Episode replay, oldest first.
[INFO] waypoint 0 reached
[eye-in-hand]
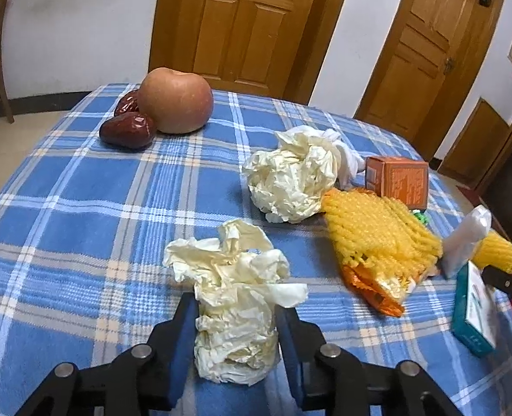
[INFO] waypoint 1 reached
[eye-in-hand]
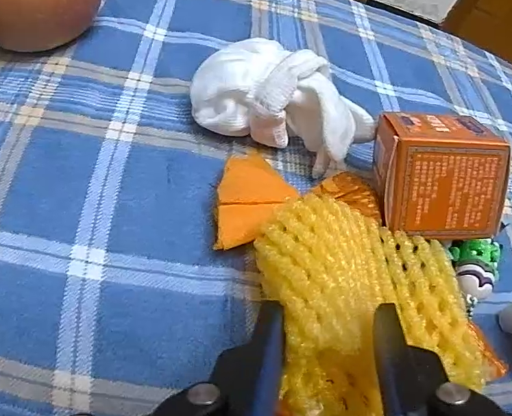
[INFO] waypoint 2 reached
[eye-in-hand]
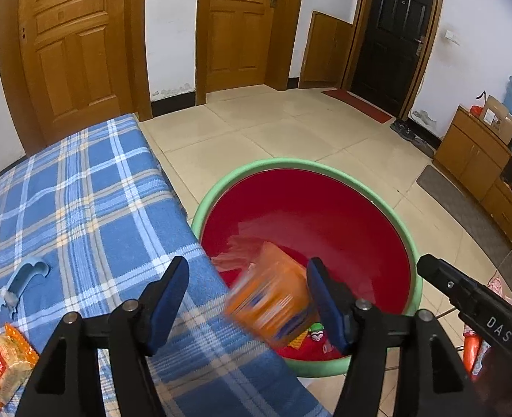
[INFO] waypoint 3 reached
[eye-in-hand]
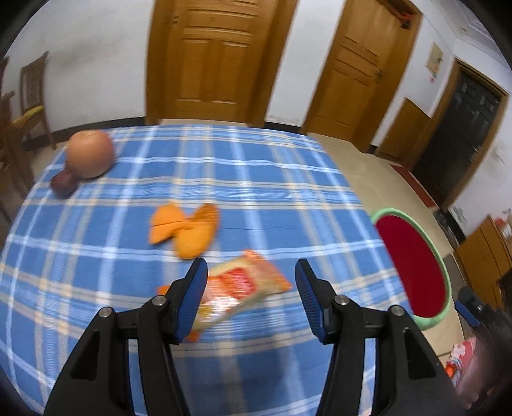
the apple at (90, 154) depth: 0.175 m
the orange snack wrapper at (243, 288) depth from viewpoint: 0.142 m
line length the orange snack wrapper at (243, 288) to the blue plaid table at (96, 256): 0.146 m
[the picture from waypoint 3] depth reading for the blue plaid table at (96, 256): 0.143 m
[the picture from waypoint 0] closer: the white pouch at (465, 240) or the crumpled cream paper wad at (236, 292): the crumpled cream paper wad
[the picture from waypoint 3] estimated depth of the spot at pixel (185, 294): 0.081 m
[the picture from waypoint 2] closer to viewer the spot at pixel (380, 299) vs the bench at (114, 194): the bench at (114, 194)
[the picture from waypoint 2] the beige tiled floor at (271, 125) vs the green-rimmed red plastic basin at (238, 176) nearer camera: the green-rimmed red plastic basin
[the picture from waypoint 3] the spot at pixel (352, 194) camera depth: 0.292 m
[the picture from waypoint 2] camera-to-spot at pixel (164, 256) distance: 0.159 m
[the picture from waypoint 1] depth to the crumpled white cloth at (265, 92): 0.173 m
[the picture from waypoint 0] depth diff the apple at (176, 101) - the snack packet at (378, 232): 0.058 m
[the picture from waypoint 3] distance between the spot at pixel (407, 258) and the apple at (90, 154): 0.619 m
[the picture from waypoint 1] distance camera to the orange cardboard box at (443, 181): 0.149 m
